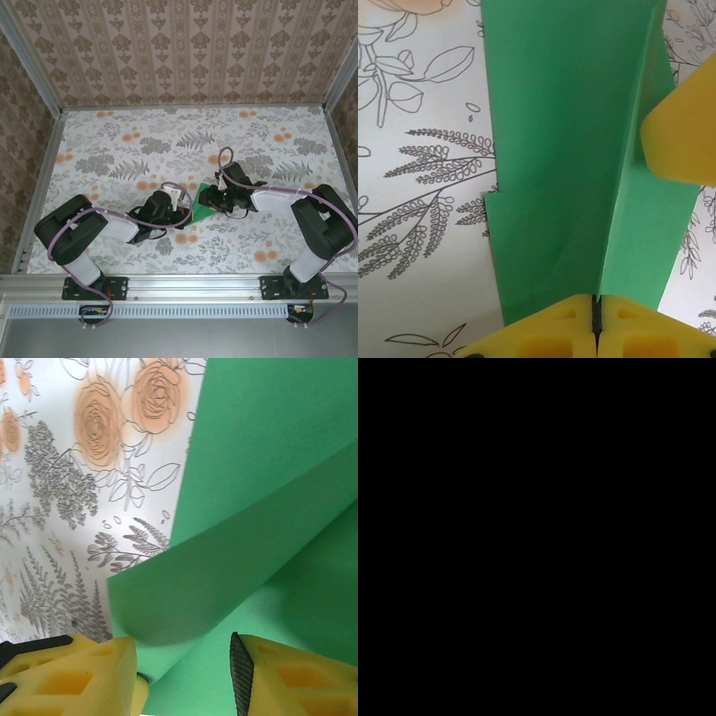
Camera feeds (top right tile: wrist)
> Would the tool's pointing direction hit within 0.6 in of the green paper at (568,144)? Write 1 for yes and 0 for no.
0
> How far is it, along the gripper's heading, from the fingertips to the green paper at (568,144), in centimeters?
I'd say 5.0 cm.
